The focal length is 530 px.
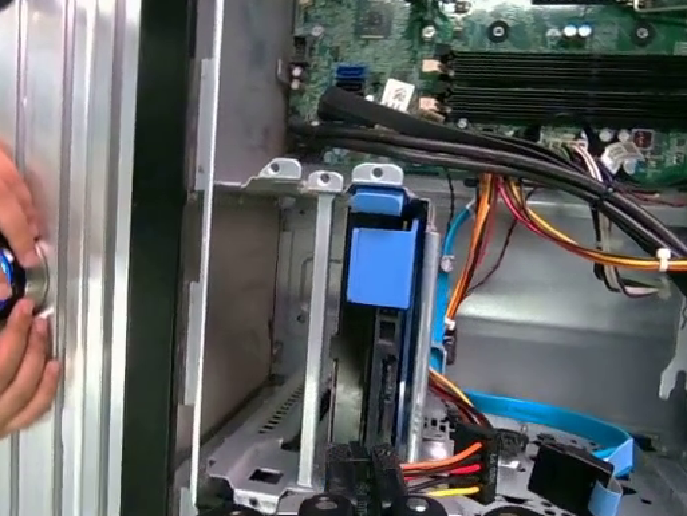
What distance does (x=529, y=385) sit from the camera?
32.8 centimetres

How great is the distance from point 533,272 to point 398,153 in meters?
0.132

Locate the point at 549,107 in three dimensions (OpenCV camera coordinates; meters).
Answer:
(0.113, -0.082, 0.292)

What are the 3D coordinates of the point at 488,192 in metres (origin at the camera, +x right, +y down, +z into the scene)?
(0.069, -0.031, 0.254)

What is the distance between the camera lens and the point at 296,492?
194 mm

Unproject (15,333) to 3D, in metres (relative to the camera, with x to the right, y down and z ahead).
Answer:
(-0.230, 0.053, 0.363)

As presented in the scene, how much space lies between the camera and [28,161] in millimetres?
387

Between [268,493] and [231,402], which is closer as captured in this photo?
[268,493]

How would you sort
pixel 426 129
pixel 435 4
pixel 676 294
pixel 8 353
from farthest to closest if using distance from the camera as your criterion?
pixel 8 353
pixel 435 4
pixel 676 294
pixel 426 129

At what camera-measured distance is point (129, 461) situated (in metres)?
0.186

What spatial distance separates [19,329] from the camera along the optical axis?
1.194 ft

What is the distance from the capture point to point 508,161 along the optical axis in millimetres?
241

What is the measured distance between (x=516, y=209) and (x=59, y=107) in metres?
0.327

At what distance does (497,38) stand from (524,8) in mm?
21

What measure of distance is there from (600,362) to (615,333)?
2.0 cm

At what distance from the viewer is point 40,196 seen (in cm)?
38.7

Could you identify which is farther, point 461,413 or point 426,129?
point 426,129

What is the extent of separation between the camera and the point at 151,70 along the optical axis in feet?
0.572

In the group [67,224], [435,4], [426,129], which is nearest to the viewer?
[426,129]

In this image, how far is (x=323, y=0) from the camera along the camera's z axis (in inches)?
12.50

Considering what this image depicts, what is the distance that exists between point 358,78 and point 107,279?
0.742ft

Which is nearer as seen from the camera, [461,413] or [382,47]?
[461,413]

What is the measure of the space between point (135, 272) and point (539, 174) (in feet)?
0.586
